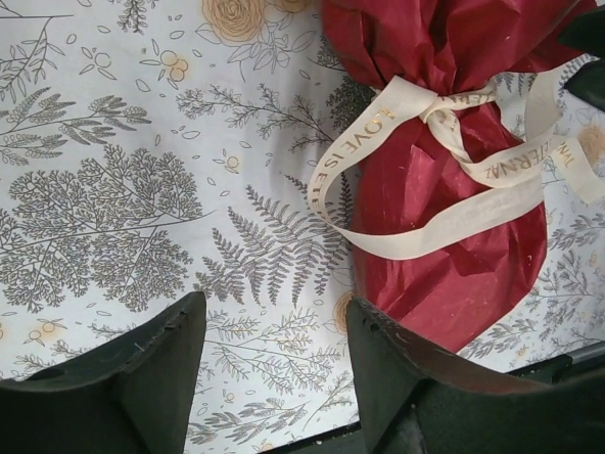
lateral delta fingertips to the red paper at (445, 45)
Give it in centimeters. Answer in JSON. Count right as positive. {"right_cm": 8.5}
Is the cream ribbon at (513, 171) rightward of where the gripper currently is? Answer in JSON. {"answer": true}
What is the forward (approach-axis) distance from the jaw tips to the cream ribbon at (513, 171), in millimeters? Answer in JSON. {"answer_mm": 116}
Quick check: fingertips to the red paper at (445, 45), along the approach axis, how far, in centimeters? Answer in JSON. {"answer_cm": 12.7}
